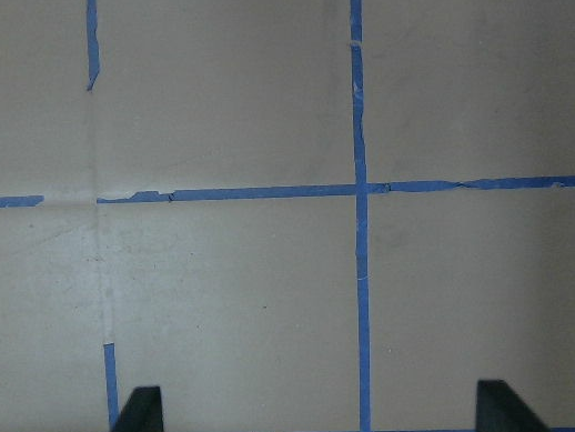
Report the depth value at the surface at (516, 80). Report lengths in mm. 473 mm.
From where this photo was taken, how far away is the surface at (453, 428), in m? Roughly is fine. 0.51 m.
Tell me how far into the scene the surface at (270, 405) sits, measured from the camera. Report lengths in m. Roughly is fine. 0.51 m.
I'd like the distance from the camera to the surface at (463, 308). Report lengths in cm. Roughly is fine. 49 cm.
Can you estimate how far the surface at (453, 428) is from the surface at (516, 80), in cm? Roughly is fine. 33 cm.
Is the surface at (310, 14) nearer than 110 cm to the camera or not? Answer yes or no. Yes.
